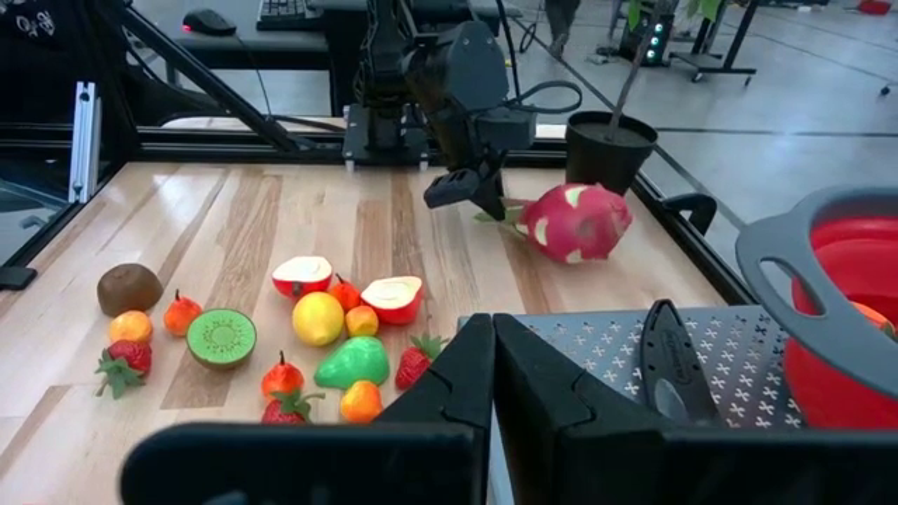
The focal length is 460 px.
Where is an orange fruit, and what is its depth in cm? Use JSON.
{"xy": [132, 324], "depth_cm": 37.1}
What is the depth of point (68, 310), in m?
0.41
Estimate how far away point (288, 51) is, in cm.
96.1
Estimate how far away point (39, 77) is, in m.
0.94
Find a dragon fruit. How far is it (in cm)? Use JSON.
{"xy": [575, 222], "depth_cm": 46.9}
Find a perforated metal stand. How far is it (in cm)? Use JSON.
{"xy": [89, 111], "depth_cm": 55.9}
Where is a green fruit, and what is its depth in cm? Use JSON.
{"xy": [357, 364], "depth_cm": 36.6}
